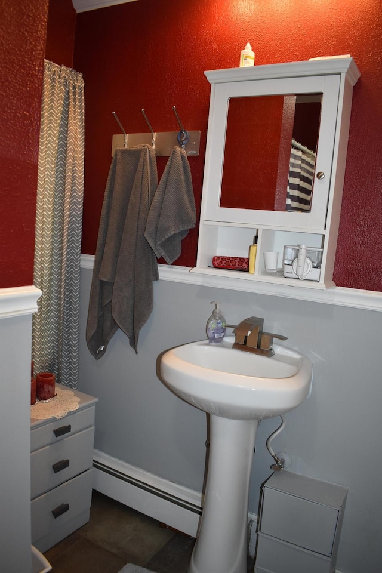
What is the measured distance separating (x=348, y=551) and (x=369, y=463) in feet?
1.27

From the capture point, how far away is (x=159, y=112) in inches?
85.3

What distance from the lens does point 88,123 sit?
241cm

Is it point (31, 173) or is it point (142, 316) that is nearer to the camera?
point (31, 173)

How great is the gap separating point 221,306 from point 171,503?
0.99m

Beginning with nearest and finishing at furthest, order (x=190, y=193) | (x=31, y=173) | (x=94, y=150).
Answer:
(x=31, y=173), (x=190, y=193), (x=94, y=150)

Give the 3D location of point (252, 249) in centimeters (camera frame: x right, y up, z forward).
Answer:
(25, 15, 181)

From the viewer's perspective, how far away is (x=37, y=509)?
1.88m

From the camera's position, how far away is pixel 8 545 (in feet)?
4.39

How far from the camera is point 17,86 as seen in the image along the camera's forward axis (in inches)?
47.6

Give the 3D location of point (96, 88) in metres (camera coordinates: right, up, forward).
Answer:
(-0.49, 1.04, 2.35)

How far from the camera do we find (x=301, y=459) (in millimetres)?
1885

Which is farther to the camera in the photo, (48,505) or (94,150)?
(94,150)

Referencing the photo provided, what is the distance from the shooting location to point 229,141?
1833 millimetres

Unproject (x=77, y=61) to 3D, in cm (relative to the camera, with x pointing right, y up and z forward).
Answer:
(-61, 120, 240)

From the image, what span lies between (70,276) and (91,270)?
0.11 m

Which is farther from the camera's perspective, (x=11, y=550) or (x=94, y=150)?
(x=94, y=150)

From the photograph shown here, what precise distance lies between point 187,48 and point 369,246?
1227 mm

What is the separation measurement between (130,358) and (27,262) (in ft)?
3.65

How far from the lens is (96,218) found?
94.5 inches

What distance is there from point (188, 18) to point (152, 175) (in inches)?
28.9

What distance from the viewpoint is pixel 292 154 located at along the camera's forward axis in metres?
1.70

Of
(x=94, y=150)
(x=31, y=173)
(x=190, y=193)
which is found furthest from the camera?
(x=94, y=150)
